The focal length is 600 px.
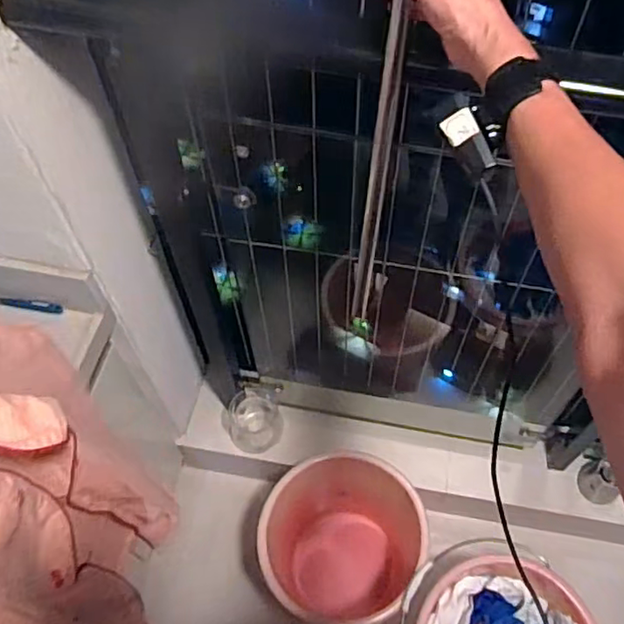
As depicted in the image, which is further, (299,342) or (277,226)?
(299,342)

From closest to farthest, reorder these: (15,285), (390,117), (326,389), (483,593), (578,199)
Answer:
1. (578,199)
2. (390,117)
3. (15,285)
4. (483,593)
5. (326,389)

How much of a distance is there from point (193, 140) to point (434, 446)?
37.76 inches

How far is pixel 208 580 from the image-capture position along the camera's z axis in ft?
4.921

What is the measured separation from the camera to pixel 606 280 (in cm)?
35.4

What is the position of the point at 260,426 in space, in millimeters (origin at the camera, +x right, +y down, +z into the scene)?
(-126, 286, 1500)

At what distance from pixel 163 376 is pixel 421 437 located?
2.134ft

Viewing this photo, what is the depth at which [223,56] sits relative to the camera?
82.8 cm

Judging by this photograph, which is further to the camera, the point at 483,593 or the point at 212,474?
the point at 212,474

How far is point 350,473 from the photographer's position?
1.528 meters

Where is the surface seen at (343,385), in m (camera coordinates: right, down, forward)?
(0.081, 0.185, 1.487)

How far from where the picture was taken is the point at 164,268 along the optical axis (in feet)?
3.990

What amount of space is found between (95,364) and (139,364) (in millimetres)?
185

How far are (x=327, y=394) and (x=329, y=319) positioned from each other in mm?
202

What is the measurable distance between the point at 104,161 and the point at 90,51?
0.156 m

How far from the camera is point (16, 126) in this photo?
0.746 meters

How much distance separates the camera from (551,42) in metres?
0.690

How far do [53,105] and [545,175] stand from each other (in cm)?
65.3

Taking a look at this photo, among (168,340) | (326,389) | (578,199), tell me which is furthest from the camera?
(326,389)

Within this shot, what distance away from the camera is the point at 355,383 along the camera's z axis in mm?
1486

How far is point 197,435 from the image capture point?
151.7cm

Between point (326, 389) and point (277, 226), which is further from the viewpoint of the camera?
point (326, 389)

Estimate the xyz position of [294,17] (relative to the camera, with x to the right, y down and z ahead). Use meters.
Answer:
(-0.021, -0.371, 0.762)
